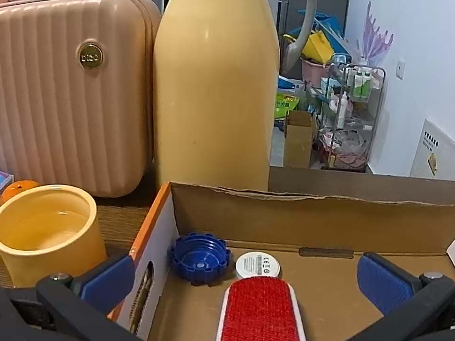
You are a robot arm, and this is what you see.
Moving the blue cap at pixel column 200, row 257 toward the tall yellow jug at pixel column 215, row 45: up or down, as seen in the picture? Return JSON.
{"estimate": "up"}
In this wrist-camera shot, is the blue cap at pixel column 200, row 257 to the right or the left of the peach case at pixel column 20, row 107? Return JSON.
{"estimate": "right"}
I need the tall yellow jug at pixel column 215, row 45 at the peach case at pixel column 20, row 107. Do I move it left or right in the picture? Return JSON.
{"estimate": "left"}
